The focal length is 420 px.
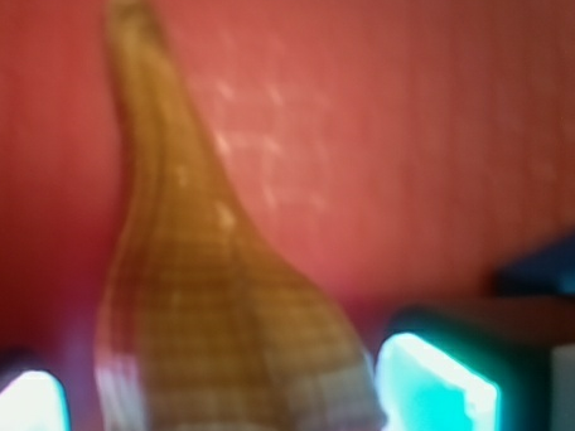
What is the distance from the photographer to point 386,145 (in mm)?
85

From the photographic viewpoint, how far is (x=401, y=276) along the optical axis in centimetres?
8.6

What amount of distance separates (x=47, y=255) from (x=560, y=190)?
4.25 inches

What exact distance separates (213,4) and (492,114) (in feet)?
0.20

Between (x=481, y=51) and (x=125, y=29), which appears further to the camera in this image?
(x=481, y=51)

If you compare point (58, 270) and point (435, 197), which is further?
point (435, 197)

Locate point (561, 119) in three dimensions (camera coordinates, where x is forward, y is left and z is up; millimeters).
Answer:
(98, -62, 22)

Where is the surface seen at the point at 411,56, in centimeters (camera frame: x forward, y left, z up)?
(8.7, -2.5, 3.2)

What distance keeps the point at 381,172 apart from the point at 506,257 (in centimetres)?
3.4

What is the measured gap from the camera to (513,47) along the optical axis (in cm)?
9.4

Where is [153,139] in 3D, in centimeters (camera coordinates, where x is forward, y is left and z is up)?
(7.0, 2.3, 1.3)

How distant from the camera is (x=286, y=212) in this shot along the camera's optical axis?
80 millimetres

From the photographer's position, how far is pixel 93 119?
7.0 centimetres

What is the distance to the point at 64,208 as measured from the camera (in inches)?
2.70

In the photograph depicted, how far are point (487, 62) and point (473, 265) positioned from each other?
0.141ft

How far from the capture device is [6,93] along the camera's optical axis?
6.5 centimetres

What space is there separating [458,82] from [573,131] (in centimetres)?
3.2

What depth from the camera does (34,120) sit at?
6.7cm

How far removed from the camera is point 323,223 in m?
0.08

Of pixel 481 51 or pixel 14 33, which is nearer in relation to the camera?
pixel 14 33
